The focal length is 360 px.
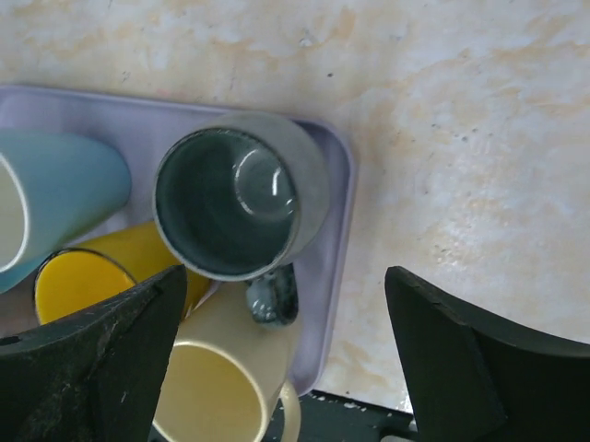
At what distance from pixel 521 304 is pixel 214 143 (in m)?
0.23

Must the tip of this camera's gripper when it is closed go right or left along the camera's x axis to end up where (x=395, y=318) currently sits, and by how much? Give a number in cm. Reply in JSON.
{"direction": "right", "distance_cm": 4.1}

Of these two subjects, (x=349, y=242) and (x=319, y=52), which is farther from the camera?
(x=349, y=242)

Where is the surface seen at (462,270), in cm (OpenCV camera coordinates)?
(11.7, 3.2, 25.1)

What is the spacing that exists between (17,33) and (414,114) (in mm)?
312

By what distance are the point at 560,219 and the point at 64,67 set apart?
37.5cm

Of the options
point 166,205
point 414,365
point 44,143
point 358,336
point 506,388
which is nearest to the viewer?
point 506,388

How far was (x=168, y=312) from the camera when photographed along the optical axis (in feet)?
0.42

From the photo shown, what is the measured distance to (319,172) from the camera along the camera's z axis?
7.82 inches

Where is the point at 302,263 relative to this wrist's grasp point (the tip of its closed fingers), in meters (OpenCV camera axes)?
(0.010, 0.010, 0.125)

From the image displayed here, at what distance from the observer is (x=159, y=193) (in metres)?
0.19

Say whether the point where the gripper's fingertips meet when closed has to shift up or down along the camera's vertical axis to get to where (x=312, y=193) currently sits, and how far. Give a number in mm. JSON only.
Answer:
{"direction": "up", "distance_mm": 36}

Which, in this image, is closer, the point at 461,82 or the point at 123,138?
the point at 461,82

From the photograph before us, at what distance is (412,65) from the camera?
0.23 metres

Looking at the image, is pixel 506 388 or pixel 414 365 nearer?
pixel 506 388

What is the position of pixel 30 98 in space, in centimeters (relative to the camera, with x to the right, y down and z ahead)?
(-21.5, -10.2, 29.1)

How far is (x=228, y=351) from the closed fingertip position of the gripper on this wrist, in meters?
0.08

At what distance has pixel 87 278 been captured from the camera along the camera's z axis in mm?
237

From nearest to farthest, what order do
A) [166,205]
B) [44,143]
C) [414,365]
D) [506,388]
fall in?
[506,388]
[414,365]
[166,205]
[44,143]

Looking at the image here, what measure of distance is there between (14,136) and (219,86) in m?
0.13

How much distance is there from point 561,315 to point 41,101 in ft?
1.39

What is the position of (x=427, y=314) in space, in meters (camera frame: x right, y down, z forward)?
(0.038, 0.026, 0.105)

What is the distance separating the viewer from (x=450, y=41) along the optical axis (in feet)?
0.72

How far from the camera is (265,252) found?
0.23 metres

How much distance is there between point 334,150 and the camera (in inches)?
9.75

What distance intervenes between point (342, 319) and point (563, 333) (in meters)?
0.15

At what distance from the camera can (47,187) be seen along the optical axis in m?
0.20
